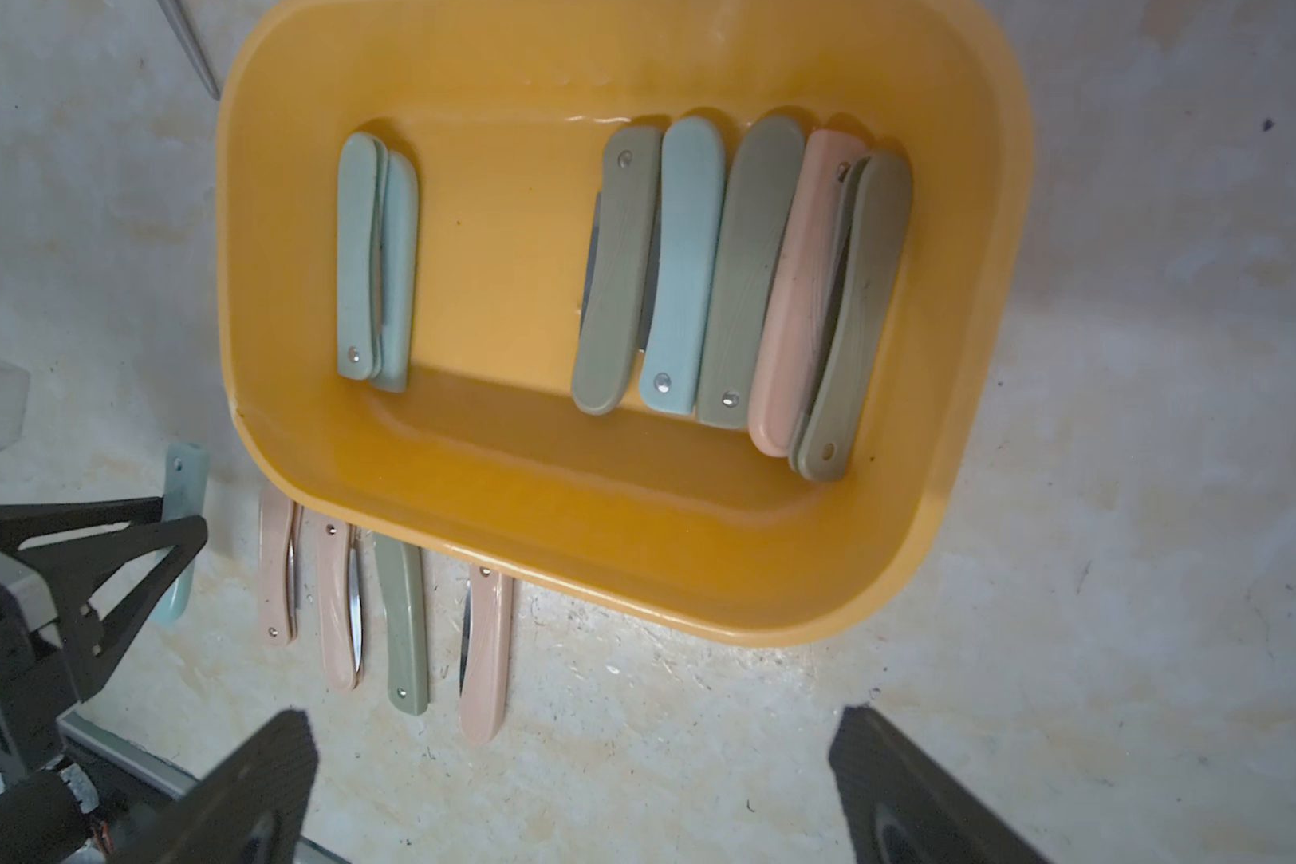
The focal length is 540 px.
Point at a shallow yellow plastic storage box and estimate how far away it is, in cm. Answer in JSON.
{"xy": [634, 510], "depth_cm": 21.4}
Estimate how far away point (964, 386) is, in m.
0.125
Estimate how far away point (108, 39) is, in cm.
30.1
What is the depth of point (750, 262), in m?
0.184
